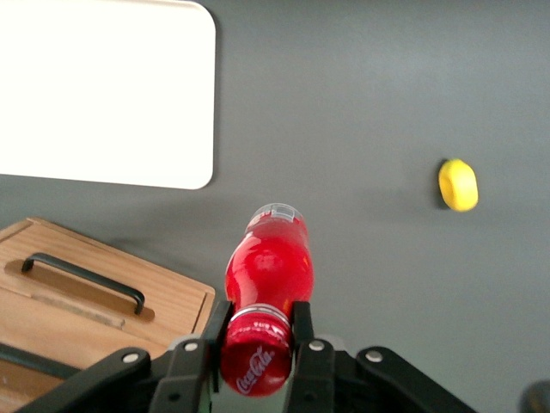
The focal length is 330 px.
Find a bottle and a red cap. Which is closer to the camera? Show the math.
Bottle: pixel (270, 267), depth ≈ 16.9 cm
Red cap: pixel (256, 352), depth ≈ 12.0 cm
Depths: 12.0 < 16.9
Closer to the camera: red cap
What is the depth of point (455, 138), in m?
0.521
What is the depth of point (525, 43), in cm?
47.5
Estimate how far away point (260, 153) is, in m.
0.524
